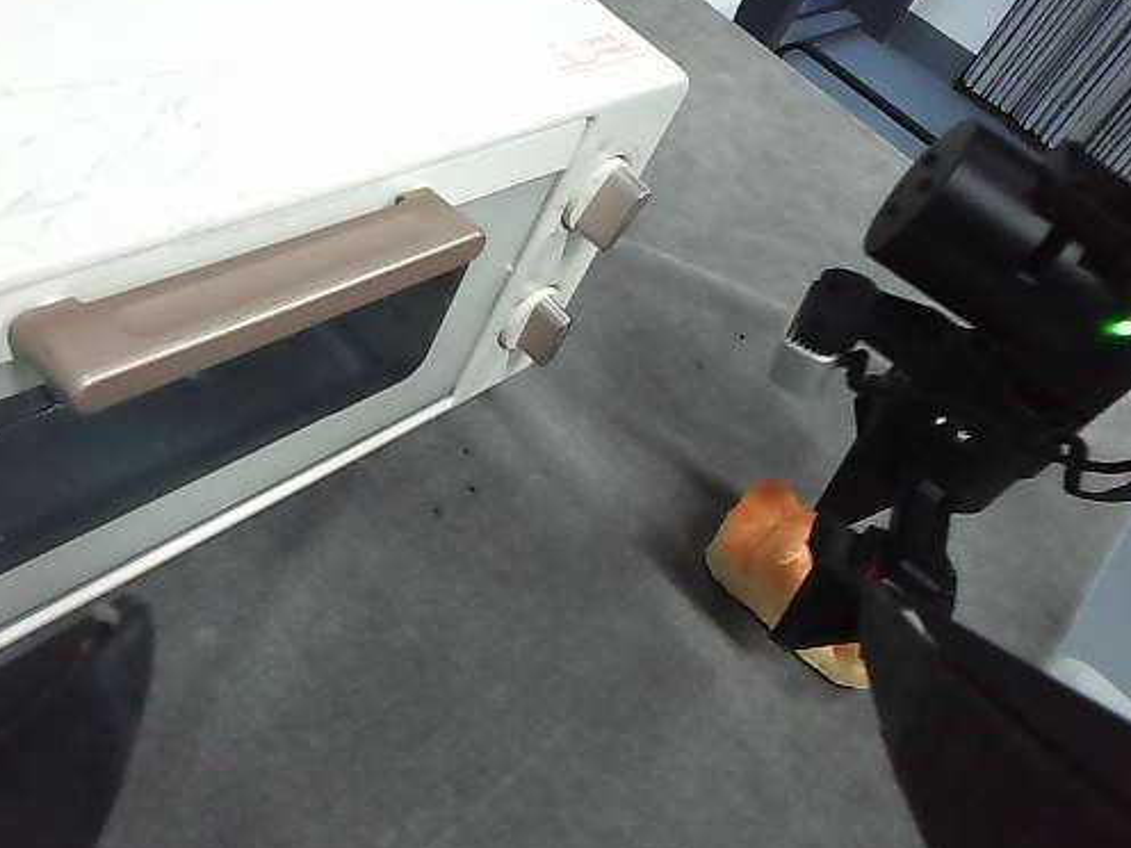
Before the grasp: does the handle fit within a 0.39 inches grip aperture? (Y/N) N
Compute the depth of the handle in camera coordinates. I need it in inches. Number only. 9.3
